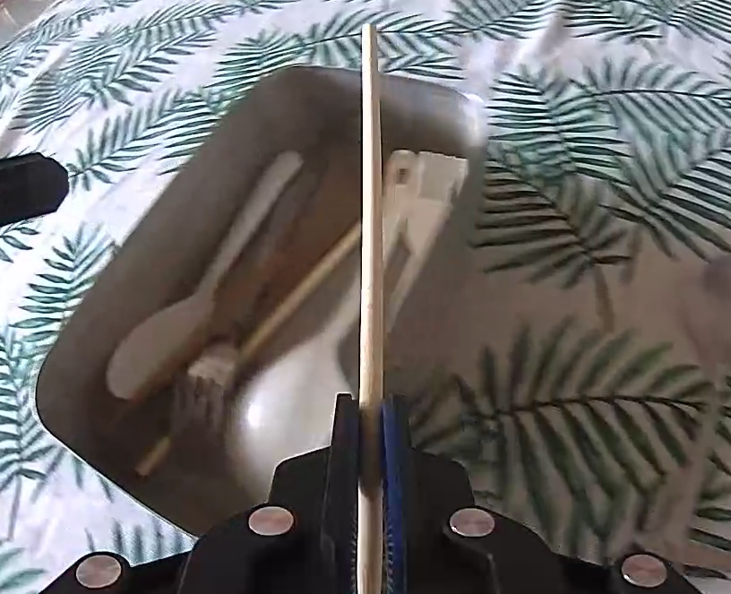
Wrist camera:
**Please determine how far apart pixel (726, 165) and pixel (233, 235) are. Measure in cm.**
Straight line: 27.0cm.

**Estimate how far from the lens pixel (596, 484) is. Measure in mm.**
Its depth is about 186mm.

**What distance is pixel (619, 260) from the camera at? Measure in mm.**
Somewhere near 236mm.

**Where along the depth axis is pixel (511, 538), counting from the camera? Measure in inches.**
The camera is 3.0in from pixel (511, 538).

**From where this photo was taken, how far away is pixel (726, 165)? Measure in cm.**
Looks like 25.4cm.

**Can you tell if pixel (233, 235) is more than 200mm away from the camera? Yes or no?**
yes

